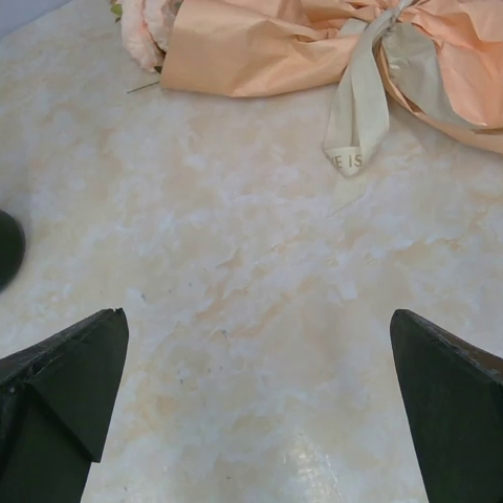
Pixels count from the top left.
Input: To fix the centring error on the cream ribbon at (359, 109), should the camera be rotated left or right?
Output: right
Input: If a left-to-right scan line sweeps across the photo, does it pass the gripper after or before the cream ribbon at (359, 109)?
Output: before
